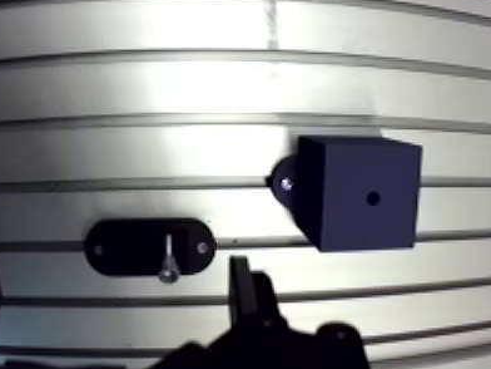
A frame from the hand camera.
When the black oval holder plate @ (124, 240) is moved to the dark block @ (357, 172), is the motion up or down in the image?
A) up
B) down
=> A
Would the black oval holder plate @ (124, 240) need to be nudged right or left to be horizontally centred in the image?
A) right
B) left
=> A
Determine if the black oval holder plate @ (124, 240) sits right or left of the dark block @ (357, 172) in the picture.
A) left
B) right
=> A
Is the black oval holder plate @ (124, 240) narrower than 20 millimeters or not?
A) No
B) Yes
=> A
